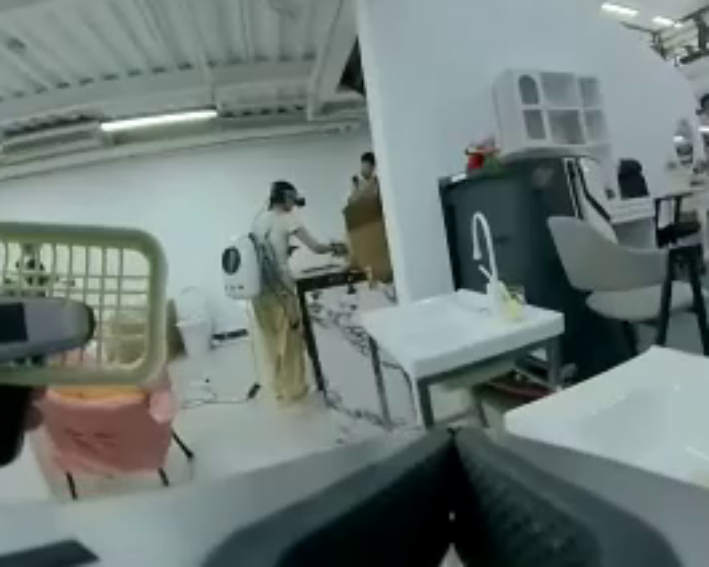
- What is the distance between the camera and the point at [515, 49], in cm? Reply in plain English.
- The point at [515, 49] appears at a camera distance of 279.2 centimeters.
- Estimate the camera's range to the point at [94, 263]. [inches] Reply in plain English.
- The distance from the camera to the point at [94, 263] is 8.4 inches.
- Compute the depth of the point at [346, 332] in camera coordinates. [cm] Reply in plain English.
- The z-distance from the camera to the point at [346, 332] is 216.7 centimeters.
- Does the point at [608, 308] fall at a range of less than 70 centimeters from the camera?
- no
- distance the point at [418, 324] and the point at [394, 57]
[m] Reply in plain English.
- From the point at [418, 324] to the point at [394, 57] it is 1.314 meters.
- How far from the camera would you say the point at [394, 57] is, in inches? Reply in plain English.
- The range from the camera to the point at [394, 57] is 70.2 inches.
